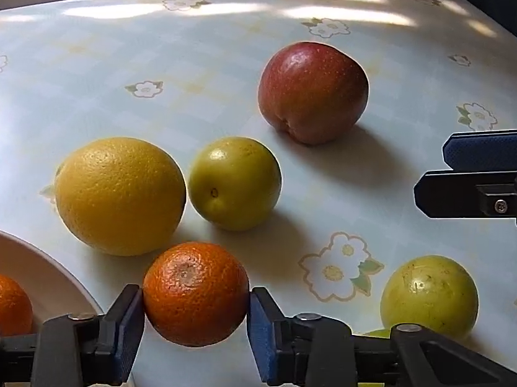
Query: If the screen darkens row by row starting at the top, which of the small tangerine at x=195, y=293 or the red apple goes dark first?
Result: The red apple.
Query: In the image, which direction should the green fruit at x=429, y=296 be nudged to increase its distance from the red apple, left or right?
Result: Right.
Query: Assuming the red apple and the small tangerine at x=195, y=293 were identical in real size, which would cover fewer pixels, the small tangerine at x=195, y=293 or the red apple?
Result: The red apple.
Query: Suppose the image is rotated 180 degrees. Which of the red apple or the small tangerine at x=195, y=293 would end up nearer the top edge?
Result: The small tangerine.
Query: Someone sees this photo reflected in a mirror. Which half, right or left, should they look at to find the green fruit at x=429, y=296?
Result: Left.
Query: If the camera moved only as far as the red apple is away, would it still fall short of the green fruit at x=429, y=296?
Result: No.
